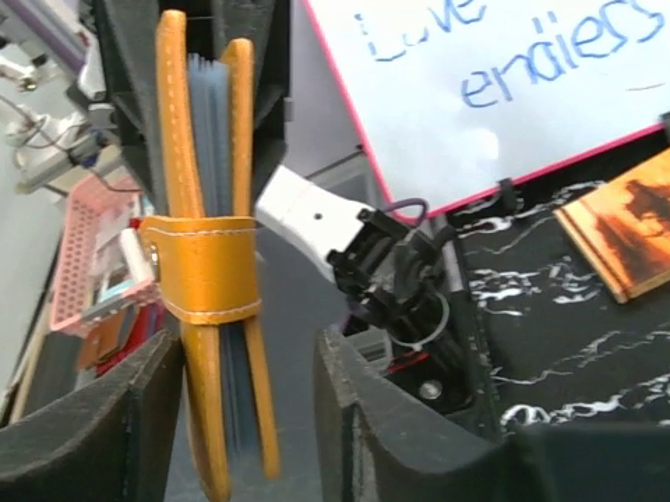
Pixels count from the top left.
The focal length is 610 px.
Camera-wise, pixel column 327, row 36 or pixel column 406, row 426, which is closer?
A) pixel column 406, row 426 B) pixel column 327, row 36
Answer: A
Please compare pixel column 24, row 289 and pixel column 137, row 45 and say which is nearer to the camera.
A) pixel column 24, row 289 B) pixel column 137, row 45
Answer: B
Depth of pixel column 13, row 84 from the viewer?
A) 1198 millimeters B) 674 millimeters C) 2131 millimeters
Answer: A
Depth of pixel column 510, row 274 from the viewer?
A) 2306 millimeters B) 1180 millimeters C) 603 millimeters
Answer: C
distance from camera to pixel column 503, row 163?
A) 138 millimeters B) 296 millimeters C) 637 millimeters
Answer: C
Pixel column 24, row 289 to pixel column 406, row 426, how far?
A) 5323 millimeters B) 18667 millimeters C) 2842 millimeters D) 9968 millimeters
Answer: C
